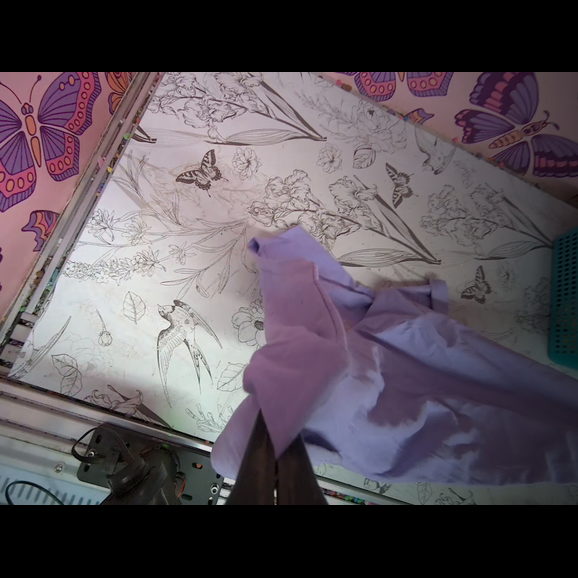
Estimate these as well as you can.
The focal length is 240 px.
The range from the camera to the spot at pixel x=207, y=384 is 0.39 metres.
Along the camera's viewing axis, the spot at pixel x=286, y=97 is 0.50 metres out.
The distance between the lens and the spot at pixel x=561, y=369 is 0.55 metres.
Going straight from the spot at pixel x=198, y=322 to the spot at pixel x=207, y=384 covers 0.10 metres.
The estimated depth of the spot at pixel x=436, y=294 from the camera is 0.48 metres.
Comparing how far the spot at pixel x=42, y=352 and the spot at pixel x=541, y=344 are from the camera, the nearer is the spot at pixel x=42, y=352.
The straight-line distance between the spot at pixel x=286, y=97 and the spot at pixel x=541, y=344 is 0.74 metres.
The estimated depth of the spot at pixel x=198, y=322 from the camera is 0.40 metres.
